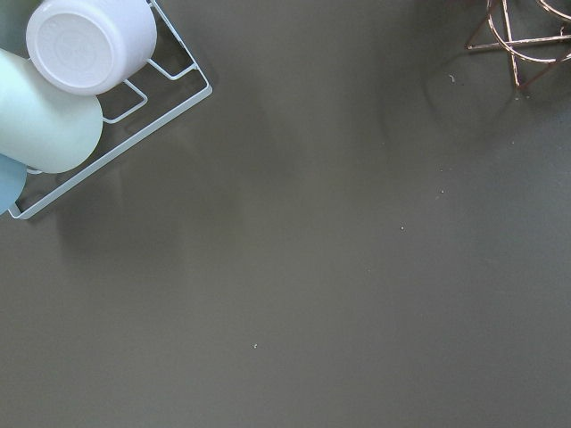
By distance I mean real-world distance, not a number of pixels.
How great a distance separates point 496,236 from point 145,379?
13.65 inches

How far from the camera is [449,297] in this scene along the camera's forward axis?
37.1cm

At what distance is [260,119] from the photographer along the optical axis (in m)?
0.396

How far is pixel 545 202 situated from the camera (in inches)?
14.59

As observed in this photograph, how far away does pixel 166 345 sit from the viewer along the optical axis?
38.8cm

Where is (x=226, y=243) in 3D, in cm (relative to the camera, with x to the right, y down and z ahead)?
(-5.6, 2.6, 39.0)

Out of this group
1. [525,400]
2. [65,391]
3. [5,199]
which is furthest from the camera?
[65,391]

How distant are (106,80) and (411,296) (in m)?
0.298

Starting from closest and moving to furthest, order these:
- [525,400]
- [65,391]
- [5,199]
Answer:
[5,199], [525,400], [65,391]

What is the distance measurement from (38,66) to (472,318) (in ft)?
1.260

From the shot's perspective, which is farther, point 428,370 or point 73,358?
point 73,358

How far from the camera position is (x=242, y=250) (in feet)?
1.275

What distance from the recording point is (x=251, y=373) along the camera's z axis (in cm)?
38.0

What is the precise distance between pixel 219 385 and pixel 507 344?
0.259 meters

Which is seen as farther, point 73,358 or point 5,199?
point 73,358

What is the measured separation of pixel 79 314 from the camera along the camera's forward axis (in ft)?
1.300

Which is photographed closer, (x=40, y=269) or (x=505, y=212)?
(x=505, y=212)

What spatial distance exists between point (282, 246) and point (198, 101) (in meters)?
0.162

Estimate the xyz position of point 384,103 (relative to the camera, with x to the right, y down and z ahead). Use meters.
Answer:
(0.093, -0.105, 0.388)

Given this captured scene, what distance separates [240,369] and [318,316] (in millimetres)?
87

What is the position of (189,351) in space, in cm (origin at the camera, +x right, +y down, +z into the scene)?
(-8.9, 12.6, 38.6)

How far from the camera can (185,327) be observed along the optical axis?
15.26 inches

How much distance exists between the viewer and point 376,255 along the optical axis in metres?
0.379
